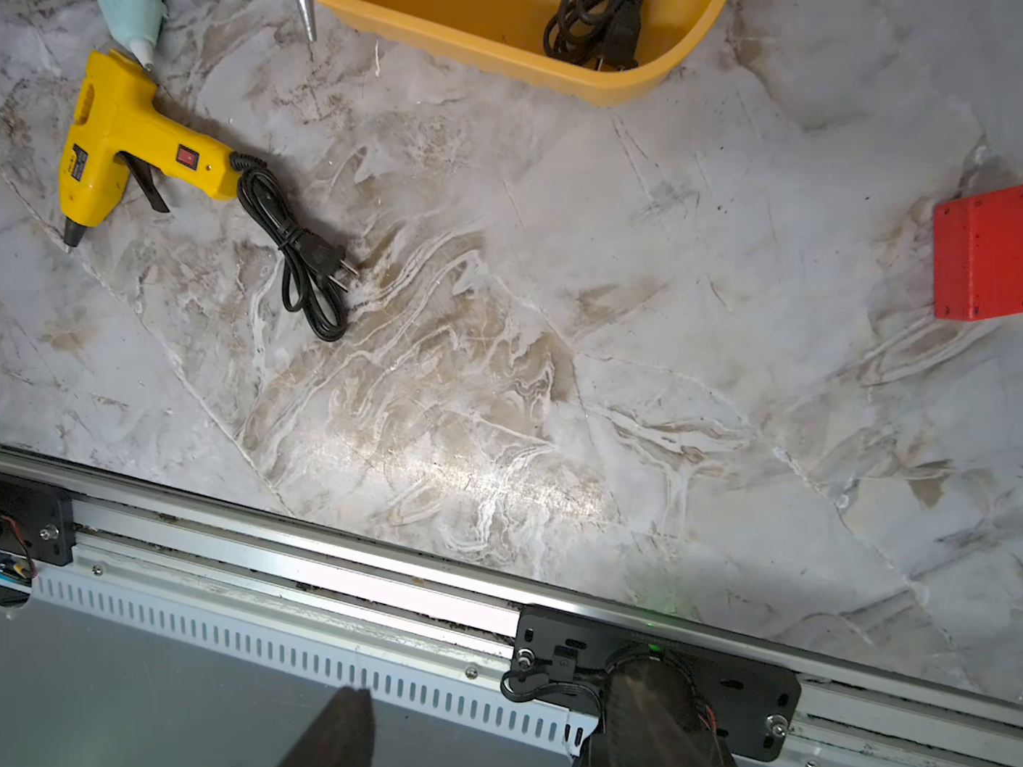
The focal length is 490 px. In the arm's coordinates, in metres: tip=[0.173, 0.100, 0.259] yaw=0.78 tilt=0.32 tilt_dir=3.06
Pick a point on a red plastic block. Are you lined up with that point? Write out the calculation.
Red plastic block: at (984, 227)
Going straight down, the gripper lands at: (574, 428)
Error right in the image ~ 0.198 m
Error up in the image ~ 0.111 m
Image right, in the arm's axes = (cos(yaw), sin(yaw)) = (cos(0.78), sin(0.78)) = (0.711, 0.703)
Image up, in the arm's axes = (-sin(yaw), cos(yaw)) = (-0.703, 0.711)
Move = error right * image right + error up * image up = 0.198 * (0.711, 0.703) + 0.111 * (-0.703, 0.711) = (0.063, 0.218) m
New position = tip + move = (0.173, 0.100) + (0.063, 0.218) = (0.236, 0.318) m
Length of the move = sqrt(0.063**2 + 0.218**2) = 0.227 m
Lined up (within 0.02 m)? 0.227 >= 0.02, so no
